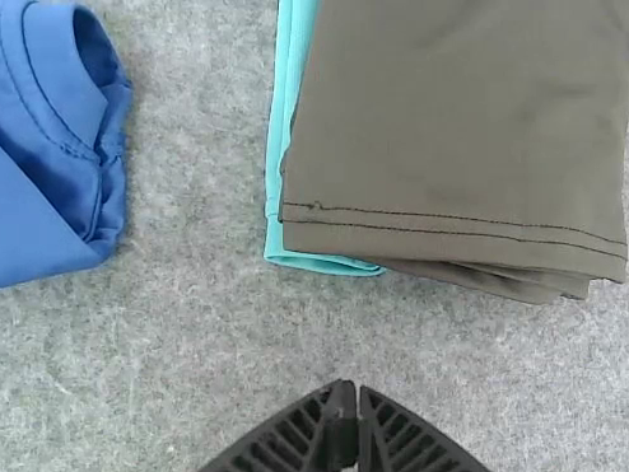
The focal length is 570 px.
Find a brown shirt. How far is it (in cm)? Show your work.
Location: (464, 126)
Edges: (269, 126), (625, 154)
Apparent span = sqrt((625 - 269)^2 + (154 - 126)^2) = 357 px
Real span: about 16.1 cm
Depth = focal length * real span / apparent span = 570 * 16.1 / 357 = 25.7 cm
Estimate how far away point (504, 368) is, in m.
0.283
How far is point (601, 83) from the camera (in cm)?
25.8
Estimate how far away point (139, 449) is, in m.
0.239
